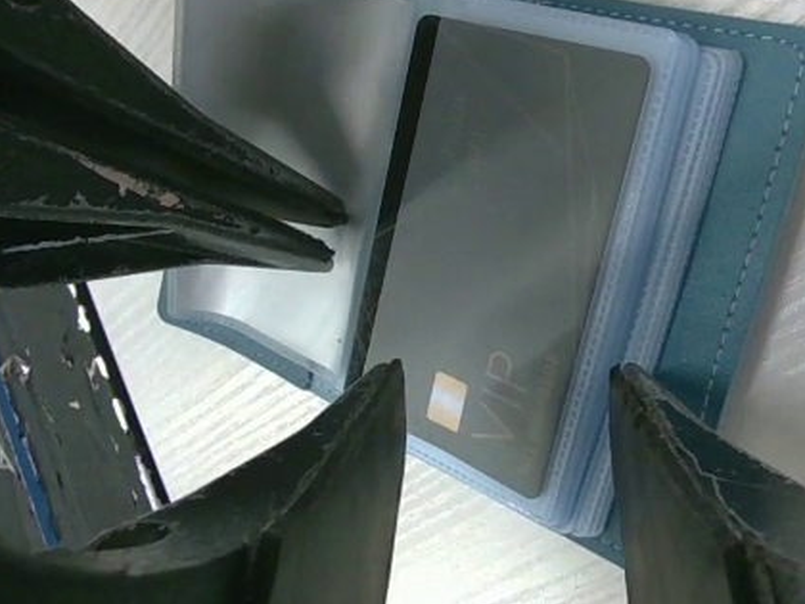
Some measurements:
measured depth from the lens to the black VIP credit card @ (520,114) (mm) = 157
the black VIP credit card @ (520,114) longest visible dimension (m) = 0.084
